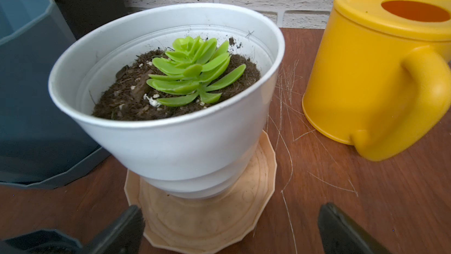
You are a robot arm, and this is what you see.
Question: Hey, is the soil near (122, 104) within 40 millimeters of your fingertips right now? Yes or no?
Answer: no

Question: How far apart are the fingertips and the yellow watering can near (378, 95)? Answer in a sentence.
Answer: It's 143 millimeters.

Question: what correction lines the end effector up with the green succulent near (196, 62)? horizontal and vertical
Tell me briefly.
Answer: Approximately 24 millimeters left and 61 millimeters up.

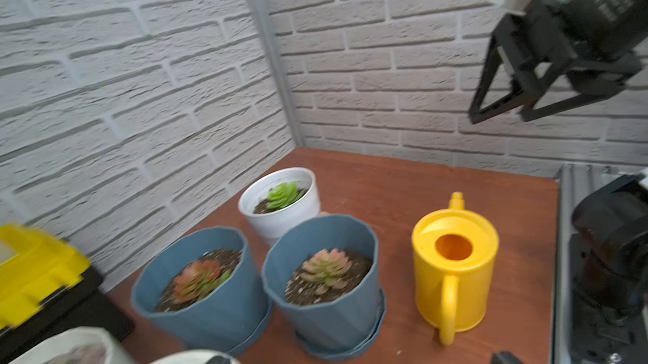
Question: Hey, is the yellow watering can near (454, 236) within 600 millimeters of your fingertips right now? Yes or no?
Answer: yes

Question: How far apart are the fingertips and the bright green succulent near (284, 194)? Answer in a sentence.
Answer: It's 404 millimeters.

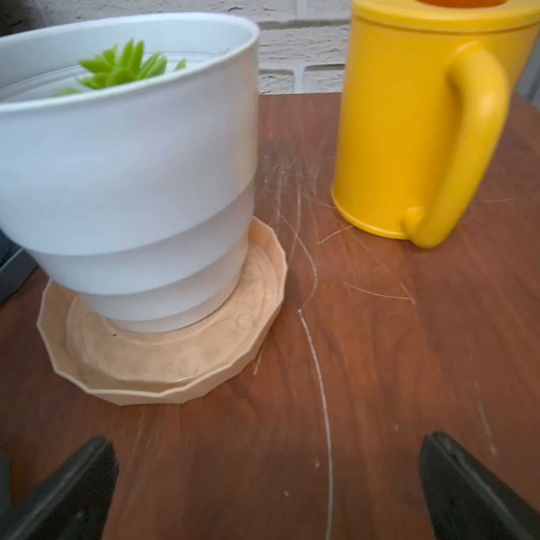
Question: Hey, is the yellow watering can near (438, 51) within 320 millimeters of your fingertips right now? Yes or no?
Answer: yes

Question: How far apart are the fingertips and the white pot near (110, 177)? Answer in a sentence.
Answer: It's 90 millimeters.

